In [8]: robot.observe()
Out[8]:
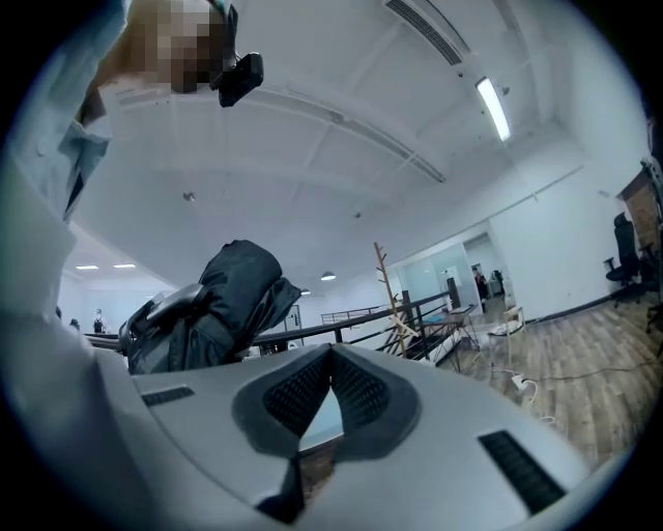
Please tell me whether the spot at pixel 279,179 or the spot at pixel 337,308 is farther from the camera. The spot at pixel 337,308
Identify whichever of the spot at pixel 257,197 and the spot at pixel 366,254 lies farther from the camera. The spot at pixel 366,254
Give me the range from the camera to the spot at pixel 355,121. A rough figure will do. 1.7 m
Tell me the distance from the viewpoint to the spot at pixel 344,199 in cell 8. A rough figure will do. 3.7 m
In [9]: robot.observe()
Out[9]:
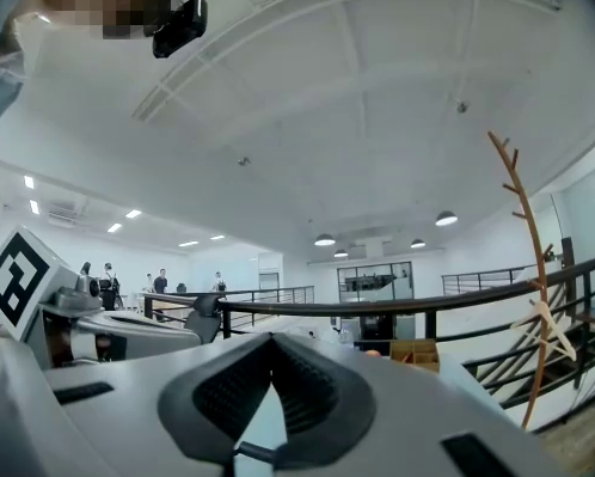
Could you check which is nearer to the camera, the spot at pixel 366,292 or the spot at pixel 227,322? The spot at pixel 227,322
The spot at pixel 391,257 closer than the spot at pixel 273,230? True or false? False
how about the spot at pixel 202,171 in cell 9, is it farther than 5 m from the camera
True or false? False
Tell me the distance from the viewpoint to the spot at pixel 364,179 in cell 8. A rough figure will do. 3.1 m
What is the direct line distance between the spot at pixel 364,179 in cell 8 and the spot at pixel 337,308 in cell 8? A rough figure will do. 5.5 m
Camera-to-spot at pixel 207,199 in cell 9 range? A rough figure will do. 3.1 m
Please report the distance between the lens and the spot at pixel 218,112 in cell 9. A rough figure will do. 2.2 m
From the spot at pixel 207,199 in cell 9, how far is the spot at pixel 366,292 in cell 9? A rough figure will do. 6.2 m
